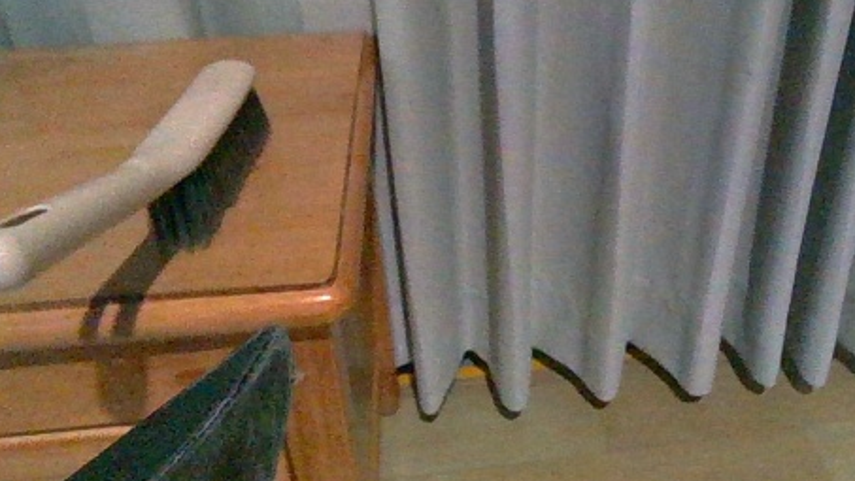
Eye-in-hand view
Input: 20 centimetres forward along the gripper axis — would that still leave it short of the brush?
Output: Yep.
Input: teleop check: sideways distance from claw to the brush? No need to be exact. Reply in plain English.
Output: Roughly 20 centimetres to the left.
